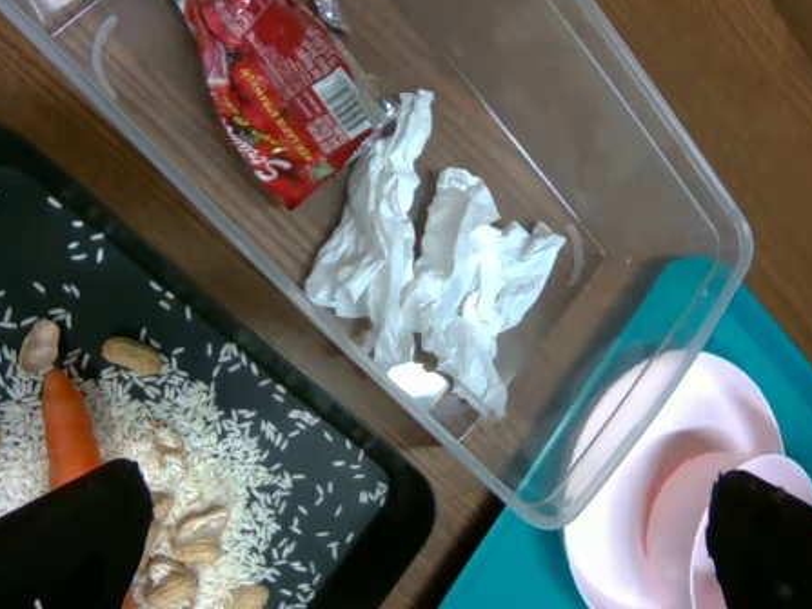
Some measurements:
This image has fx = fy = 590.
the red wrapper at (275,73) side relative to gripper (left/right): Left.
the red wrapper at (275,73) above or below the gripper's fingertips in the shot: Above.
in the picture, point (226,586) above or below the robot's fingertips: Below.
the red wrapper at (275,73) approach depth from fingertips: 22.5 centimetres.
